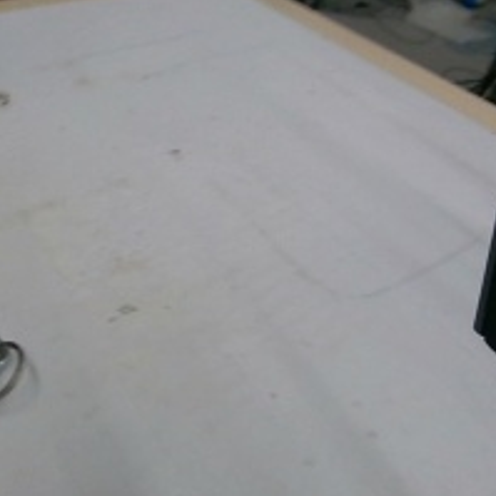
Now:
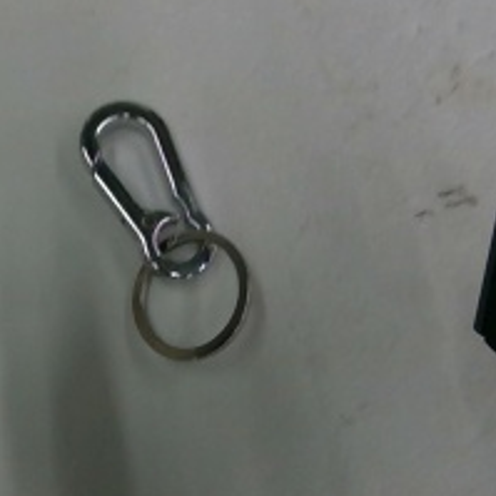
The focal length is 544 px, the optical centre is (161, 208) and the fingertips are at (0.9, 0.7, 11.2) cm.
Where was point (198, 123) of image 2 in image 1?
out of view
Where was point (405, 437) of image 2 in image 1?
[119, 417]
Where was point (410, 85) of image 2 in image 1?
[98, 269]
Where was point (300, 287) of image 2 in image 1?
[56, 364]
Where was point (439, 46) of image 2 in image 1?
[110, 252]
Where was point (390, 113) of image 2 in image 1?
[90, 282]
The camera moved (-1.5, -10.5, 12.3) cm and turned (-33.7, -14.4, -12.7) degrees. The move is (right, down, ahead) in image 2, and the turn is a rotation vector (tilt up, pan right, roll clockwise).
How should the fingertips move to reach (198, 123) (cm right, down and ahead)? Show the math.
Same point in image 1: out of view, so can't triangulate
Depth: about 14.4 cm
Right of the camera = (x - centre x) * depth / focal length = (198 - 161) * 14.4 / 544 = 1.0 cm
Down from the camera = (y - centre y) * depth / focal length = (123 - 208) * 14.4 / 544 = -2.2 cm
Offset = (right, down, depth) - fingertips = (1.0, -2.2, 14.4) - (0.9, 0.7, 11.2) = (0.1, -2.9, 3.2) cm
Between the fingers? no
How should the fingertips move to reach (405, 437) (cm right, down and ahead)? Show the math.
Same point in image 1: (119, 417)
Lens distortion: small
Without the rotation = (119, 417) rotated by (33.7, 14.4, 12.7) degrees = (251, 88)
Parallax in y = 88 - 437 = -349 px
Pixels from centre = 88 - 208 = -120 px
Depth = (focal length * move down - pixels from centre * move ahead) / parallax = (544 * (-10.5) - (-120) * 12.3) / (-349) = (-5712 - (-1476)) / (-349) = -4236 / (-349) = 12.1 cm
Right of the camera = (x - centre x) * depth / focal length = (405 - 161) * 12.1 / 544 = 5.4 cm
Down from the camera = (y - centre y) * depth / focal length = (437 - 208) * 12.1 / 544 = 5.1 cm
Offset = (right, down, depth) - fingertips = (5.4, 5.1, 12.1) - (0.9, 0.7, 11.2) = (4.5, 4.4, 0.9) cm
Between the fingers? no
